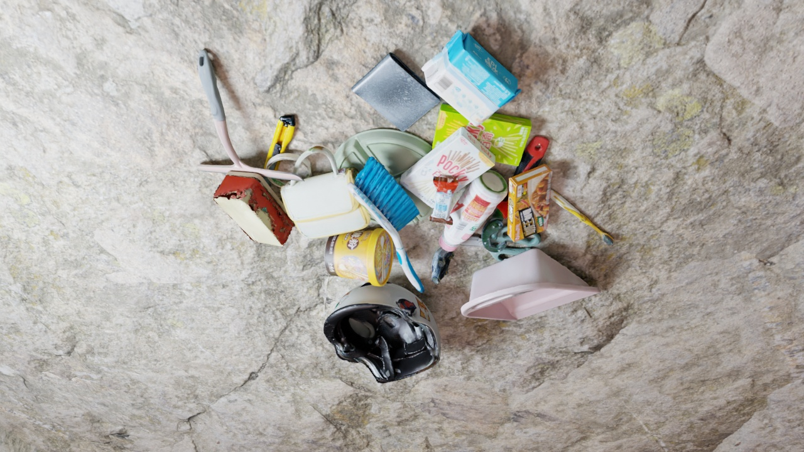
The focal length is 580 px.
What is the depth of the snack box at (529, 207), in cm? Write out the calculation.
Edge pixels: (530, 169), (528, 236)
Real size ≈ 12.3 cm
Size in the image = √((530 - 528)² + (236 - 169)²) = 67 px
Depth = focal length × real size / size in the image = 580 × 12.3 / 67 = 106.5 cm
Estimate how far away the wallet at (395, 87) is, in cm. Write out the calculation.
Edge pixels: (370, 70), (421, 117)
Real size ≈ 11.6 cm
Size in the image = √((421 - 370)² + (117 - 70)²) = 69 px
Depth = focal length × real size / size in the image = 580 × 11.6 / 69 = 97.5 cm
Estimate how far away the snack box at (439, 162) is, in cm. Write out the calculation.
Edge pixels: (414, 195), (481, 142)
Real size ≈ 15.0 cm
Size in the image = √((481 - 414)² + (195 - 142)²) = 85 px
Depth = focal length × real size / size in the image = 580 × 15.0 / 85 = 102.4 cm
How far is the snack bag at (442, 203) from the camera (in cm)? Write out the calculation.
Edge pixels: (446, 175), (439, 222)
Real size ≈ 8.5 cm
Size in the image = √((446 - 439)² + (222 - 175)²) = 48 px
Depth = focal length × real size / size in the image = 580 × 8.5 / 48 = 102.7 cm
